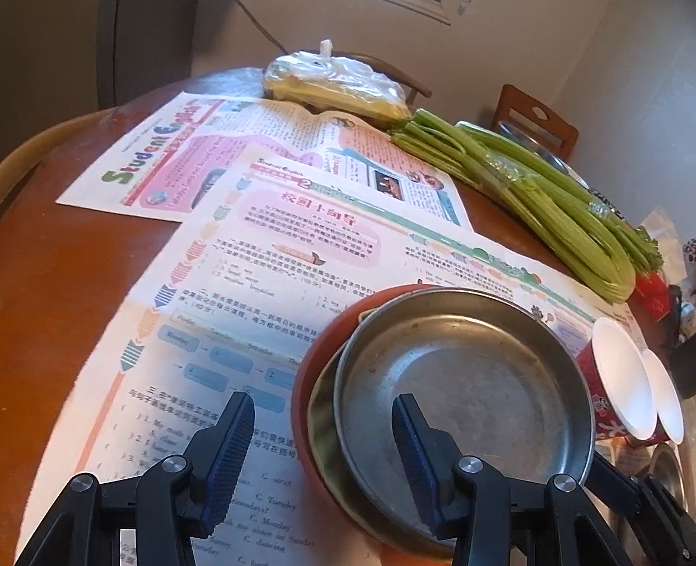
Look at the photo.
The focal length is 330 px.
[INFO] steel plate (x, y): x=465, y=392
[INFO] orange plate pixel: x=305, y=376
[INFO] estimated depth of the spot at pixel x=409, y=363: 16.0 centimeters
